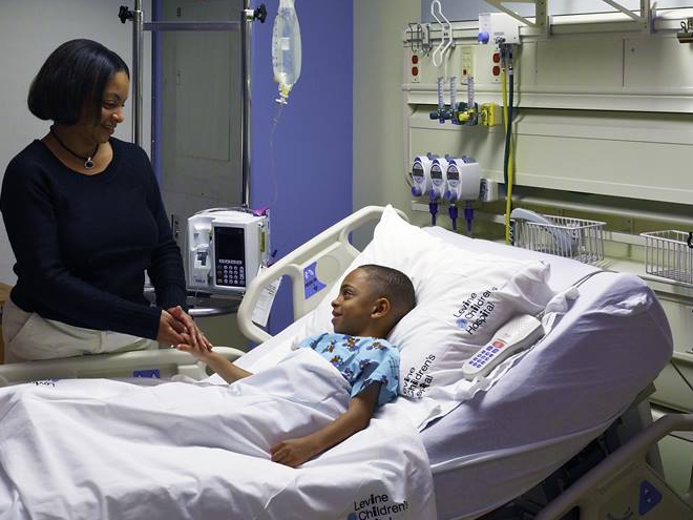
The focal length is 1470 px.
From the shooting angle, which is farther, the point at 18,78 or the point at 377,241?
the point at 18,78

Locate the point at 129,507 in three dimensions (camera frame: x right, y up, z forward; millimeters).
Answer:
(-381, -435, 2550)

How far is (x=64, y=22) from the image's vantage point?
19.3 ft

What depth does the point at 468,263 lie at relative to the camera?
3553 millimetres

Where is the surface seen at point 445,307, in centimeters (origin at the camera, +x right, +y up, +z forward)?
(23, -11, 344)

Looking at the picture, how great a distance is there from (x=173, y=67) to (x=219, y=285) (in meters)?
1.30

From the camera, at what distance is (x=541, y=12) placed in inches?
162

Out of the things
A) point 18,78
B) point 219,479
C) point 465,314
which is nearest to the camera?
point 219,479

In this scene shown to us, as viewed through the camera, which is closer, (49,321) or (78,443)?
(78,443)

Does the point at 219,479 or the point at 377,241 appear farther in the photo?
the point at 377,241

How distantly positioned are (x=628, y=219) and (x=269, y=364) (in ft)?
3.58

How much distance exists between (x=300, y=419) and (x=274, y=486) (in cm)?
40

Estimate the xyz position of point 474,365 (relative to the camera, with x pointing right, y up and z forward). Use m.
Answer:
(0.27, -0.23, 3.14)

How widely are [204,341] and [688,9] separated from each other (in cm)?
143

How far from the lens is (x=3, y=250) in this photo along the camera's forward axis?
5839 mm

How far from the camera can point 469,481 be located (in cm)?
289

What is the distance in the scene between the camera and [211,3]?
543 centimetres

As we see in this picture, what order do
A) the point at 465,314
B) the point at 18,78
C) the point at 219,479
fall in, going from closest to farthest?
the point at 219,479
the point at 465,314
the point at 18,78

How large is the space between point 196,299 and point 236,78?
858 mm

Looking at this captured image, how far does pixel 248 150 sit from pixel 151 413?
2.24m

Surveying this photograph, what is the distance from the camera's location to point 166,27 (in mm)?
4981

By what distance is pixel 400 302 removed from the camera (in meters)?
3.52

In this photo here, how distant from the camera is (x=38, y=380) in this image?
371 cm
